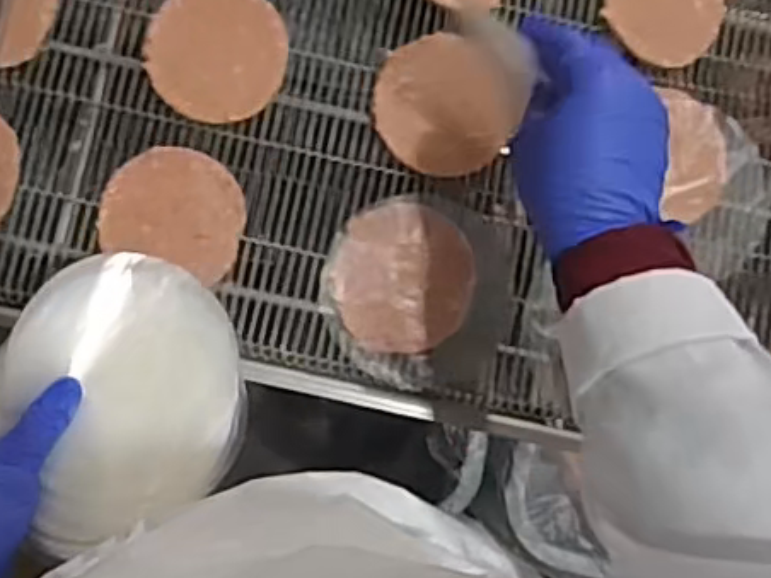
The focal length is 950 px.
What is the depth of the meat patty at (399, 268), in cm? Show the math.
Edge pixels: (398, 197), (398, 357)
Physical span ≈ 10.0 cm
Span in the image = 357 − 197 = 160 px
Distance = focal length × physical span ÷ span in the image = 950 × 10.0 ÷ 160 = 59.4 cm
